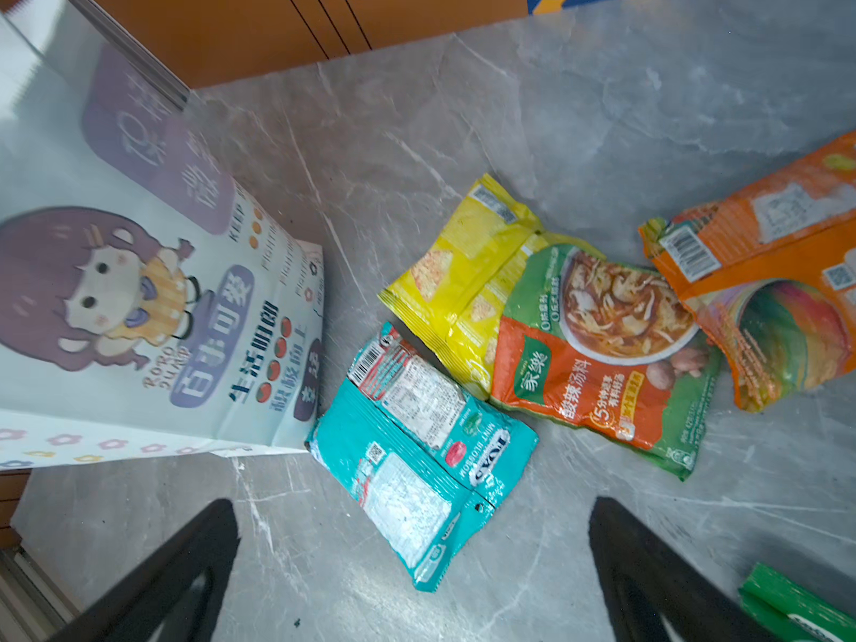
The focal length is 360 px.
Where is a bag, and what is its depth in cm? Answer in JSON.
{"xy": [606, 362], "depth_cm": 25.7}
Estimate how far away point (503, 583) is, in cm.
25.3
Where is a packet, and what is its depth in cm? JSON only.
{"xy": [425, 453], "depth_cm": 26.8}
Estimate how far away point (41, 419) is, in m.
0.175
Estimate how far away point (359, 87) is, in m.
0.469
